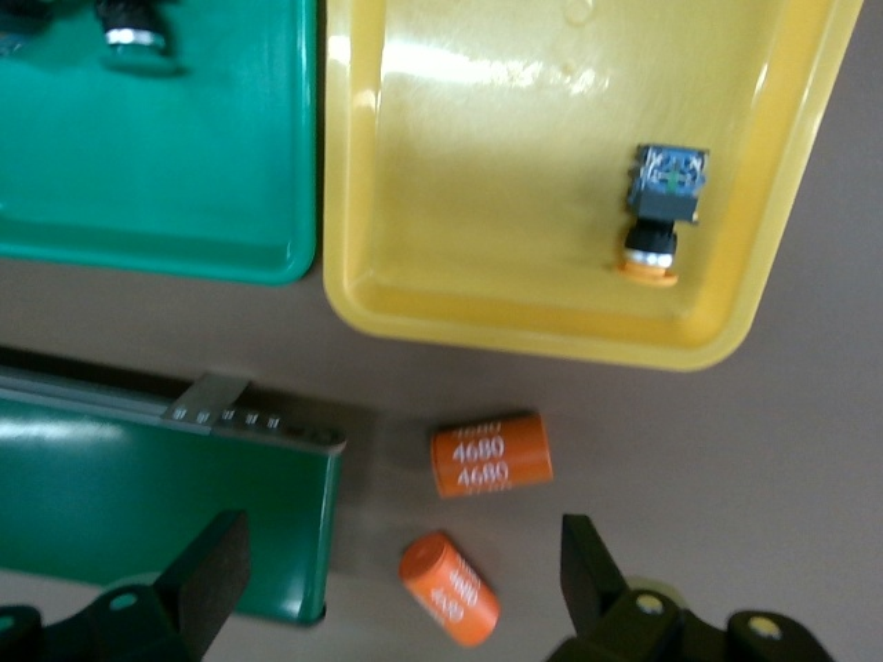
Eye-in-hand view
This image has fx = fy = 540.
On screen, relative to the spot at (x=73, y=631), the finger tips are higher.
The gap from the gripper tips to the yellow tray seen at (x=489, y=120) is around 0.242 m.
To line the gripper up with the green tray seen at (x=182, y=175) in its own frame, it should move 0.155 m left and 0.139 m up.
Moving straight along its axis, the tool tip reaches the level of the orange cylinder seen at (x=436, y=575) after 0.224 m.
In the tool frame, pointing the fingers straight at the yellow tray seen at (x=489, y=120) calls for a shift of 0.038 m right and 0.167 m up.
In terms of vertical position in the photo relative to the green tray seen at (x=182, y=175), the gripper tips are further down.
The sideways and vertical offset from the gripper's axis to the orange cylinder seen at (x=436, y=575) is 0.007 m right and 0.151 m down.
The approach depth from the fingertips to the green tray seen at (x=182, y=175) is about 0.194 m.
